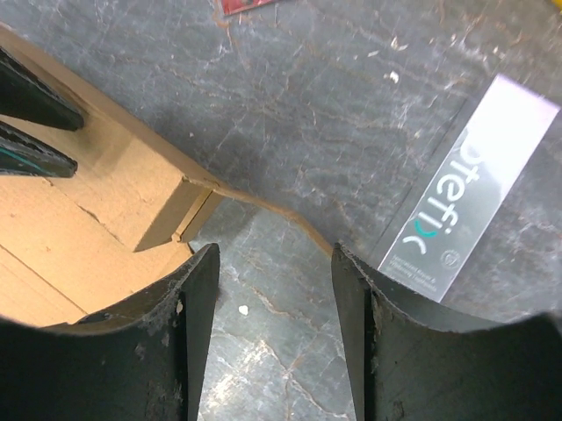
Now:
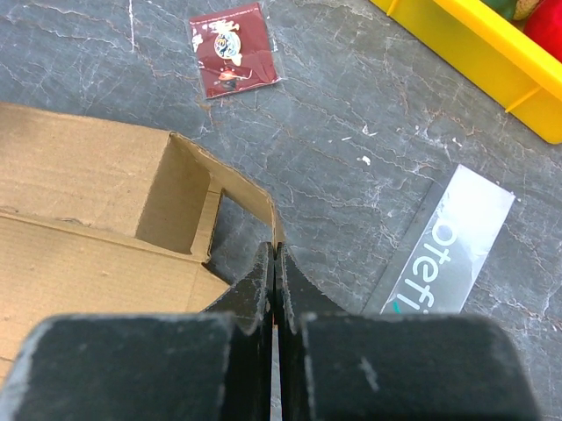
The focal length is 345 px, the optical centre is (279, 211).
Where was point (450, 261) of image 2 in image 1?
[478, 180]
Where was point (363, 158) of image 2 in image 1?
[391, 74]
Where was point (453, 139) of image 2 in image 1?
[495, 49]
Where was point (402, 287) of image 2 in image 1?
[424, 206]
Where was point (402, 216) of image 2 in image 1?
[430, 136]
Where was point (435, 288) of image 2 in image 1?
[460, 207]
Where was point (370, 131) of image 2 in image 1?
[399, 43]
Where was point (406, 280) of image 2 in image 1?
[429, 198]
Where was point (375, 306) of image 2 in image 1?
[396, 227]
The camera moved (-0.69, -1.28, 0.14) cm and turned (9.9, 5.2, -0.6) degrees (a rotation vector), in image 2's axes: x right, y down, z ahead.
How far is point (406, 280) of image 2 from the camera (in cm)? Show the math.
In image 1: (429, 198)
Lens distortion: small
Corrected for the turn = (429, 198) rotated by (-9.9, -5.2, 0.6) degrees = (394, 259)
Disparity in y = 259 − 280 = -21 px
Pixels from centre = 259 − 211 = 48 px
Depth = (focal length × move down − pixels from centre × move ahead) / disparity = (345 × (-1.28) − 48 × 0.14) / (-21) = (-441.6 − 6.72) / (-21) = -448.32 / (-21) = 21.3 cm
